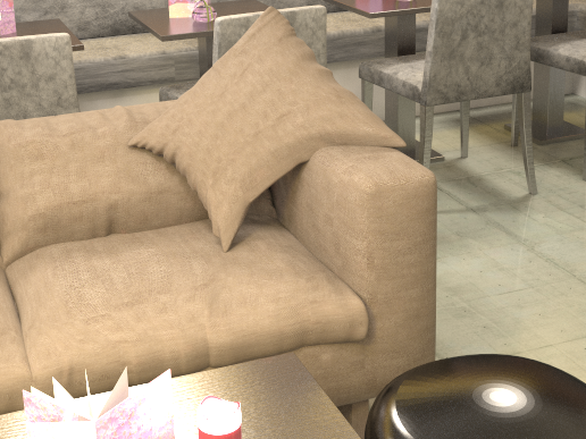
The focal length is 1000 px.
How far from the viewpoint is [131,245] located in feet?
7.61

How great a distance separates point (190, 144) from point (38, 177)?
0.36 metres

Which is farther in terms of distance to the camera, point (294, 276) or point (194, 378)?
point (294, 276)

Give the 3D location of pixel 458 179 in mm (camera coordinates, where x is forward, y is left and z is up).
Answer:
(3820, -618, 153)

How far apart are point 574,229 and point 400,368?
4.51ft

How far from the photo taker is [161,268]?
2.21 m

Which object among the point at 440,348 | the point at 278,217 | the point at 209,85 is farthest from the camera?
the point at 440,348

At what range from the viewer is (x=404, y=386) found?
1707 mm

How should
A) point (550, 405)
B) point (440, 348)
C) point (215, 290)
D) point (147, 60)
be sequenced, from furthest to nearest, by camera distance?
point (147, 60) → point (440, 348) → point (215, 290) → point (550, 405)

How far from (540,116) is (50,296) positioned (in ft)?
8.96

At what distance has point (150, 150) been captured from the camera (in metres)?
2.37

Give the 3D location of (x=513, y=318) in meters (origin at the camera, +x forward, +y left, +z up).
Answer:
(2.83, -0.60, -0.26)

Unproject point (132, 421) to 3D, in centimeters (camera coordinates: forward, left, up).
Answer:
(145, 23, -28)

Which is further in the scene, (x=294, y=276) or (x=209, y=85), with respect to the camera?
(x=209, y=85)

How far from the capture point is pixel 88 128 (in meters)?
2.35

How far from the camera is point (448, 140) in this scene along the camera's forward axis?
426 centimetres

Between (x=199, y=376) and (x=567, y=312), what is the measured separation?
4.60ft

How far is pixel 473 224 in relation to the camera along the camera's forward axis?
3.43 m

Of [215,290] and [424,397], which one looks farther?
[215,290]

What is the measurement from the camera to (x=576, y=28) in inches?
181

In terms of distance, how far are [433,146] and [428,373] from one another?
2533 millimetres

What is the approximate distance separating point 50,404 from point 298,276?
0.82 meters

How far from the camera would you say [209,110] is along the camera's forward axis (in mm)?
2276
